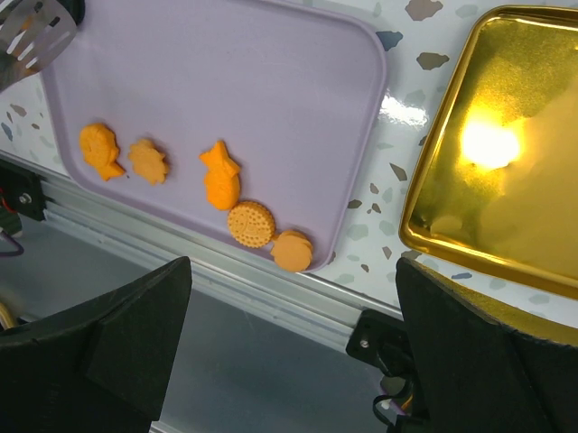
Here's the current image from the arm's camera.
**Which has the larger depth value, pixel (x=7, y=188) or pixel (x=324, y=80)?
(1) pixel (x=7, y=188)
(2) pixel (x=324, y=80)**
1

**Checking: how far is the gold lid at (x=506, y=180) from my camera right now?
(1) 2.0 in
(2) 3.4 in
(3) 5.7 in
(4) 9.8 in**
4

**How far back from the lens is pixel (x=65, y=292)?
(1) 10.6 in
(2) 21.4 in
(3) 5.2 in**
2

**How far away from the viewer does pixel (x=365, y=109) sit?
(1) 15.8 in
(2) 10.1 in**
2

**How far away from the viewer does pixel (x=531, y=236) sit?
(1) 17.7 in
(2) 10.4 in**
2

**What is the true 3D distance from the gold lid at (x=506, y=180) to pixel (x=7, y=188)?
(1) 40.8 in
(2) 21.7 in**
2

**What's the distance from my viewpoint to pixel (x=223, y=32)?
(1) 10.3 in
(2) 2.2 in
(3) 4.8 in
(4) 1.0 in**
1

